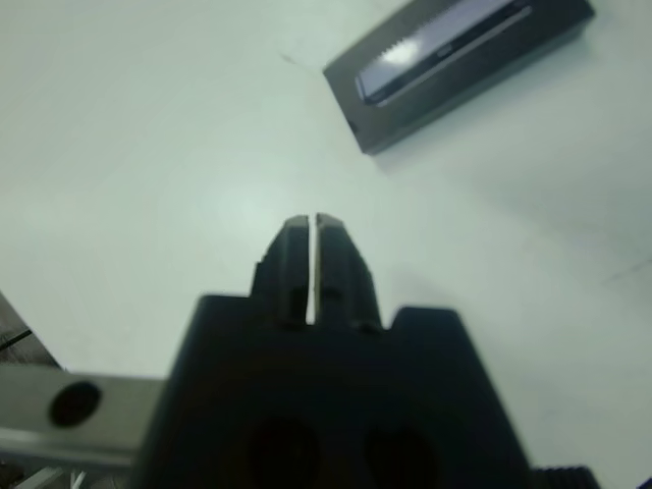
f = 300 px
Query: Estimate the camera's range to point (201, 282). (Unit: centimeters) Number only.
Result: 29.2
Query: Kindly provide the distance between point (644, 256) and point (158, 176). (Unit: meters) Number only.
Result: 0.349
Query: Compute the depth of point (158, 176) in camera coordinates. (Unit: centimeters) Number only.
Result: 29.0
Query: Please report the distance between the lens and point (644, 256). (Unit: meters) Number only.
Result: 0.136
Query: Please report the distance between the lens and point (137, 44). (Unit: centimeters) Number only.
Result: 27.3
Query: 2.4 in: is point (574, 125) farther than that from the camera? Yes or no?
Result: yes
